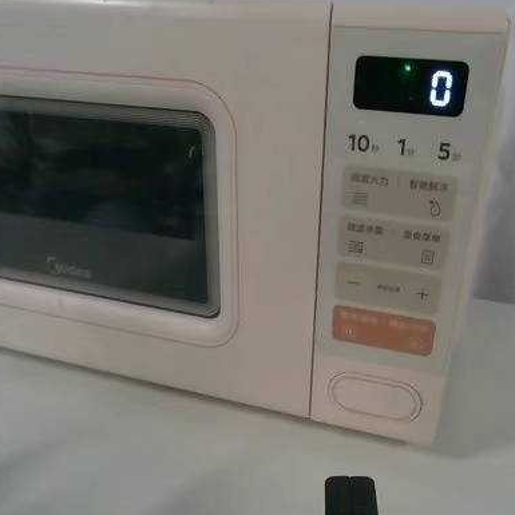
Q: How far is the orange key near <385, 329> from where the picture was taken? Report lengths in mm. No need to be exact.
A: 303 millimetres
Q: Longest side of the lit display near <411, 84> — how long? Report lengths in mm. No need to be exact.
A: 52 millimetres
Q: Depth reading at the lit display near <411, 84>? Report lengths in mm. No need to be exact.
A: 246 millimetres
